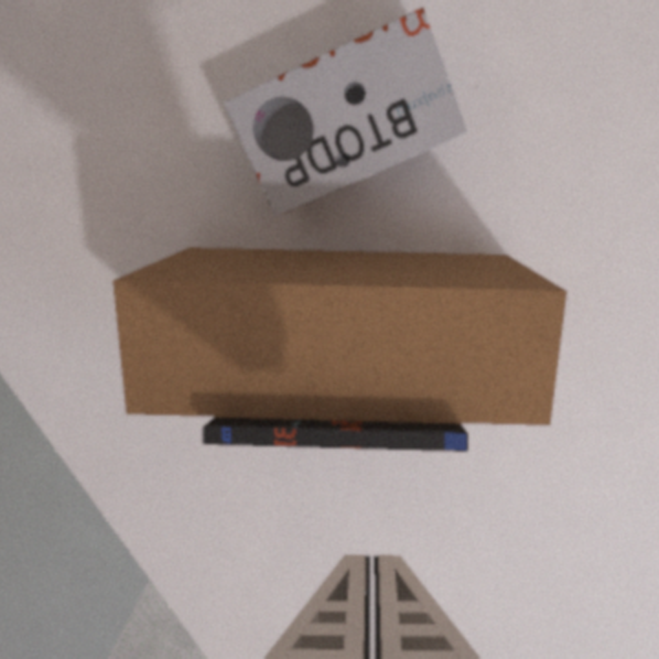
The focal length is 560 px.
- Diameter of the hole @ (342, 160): 0.5 centimetres
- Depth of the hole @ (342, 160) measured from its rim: 0.5 centimetres
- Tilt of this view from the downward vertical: 16°
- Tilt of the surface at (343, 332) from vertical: 90°
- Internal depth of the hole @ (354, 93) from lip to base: 1.2 centimetres
